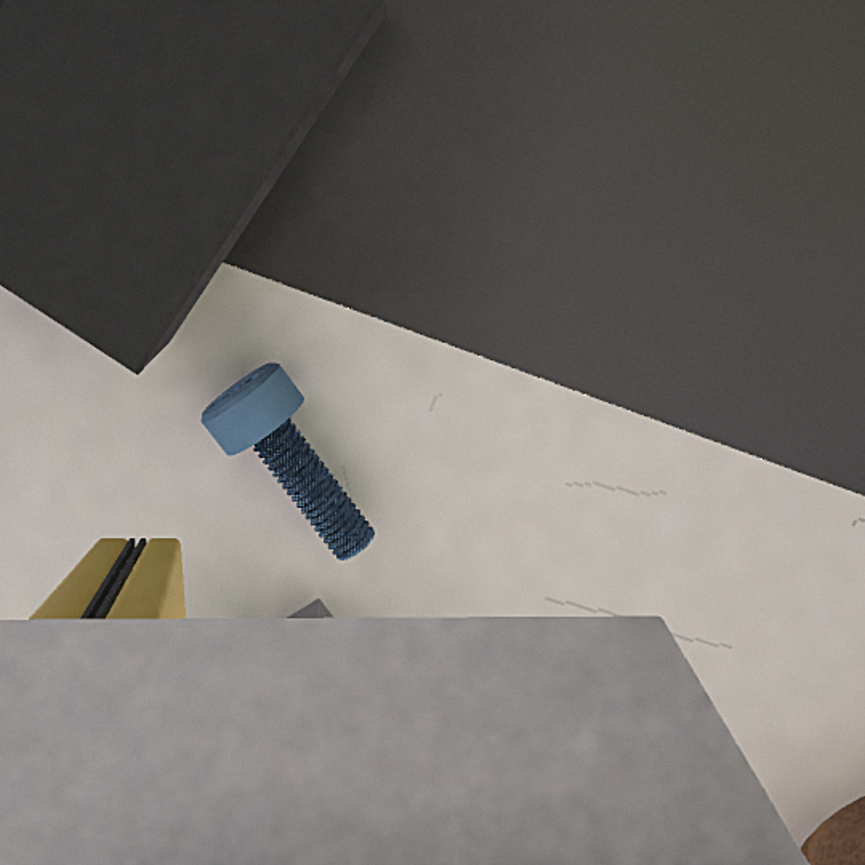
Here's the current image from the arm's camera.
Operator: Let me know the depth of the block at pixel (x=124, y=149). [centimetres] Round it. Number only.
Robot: 15
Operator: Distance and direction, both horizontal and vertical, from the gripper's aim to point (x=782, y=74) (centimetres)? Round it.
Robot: 11 right, 7 up
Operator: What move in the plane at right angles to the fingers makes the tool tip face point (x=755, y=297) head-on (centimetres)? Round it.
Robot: 11 right, 3 up
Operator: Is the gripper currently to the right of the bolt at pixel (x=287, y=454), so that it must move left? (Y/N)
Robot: N.
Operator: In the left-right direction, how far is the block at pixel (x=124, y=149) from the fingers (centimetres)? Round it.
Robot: 1 left
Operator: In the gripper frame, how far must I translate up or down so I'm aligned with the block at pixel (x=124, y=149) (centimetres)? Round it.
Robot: 6 up
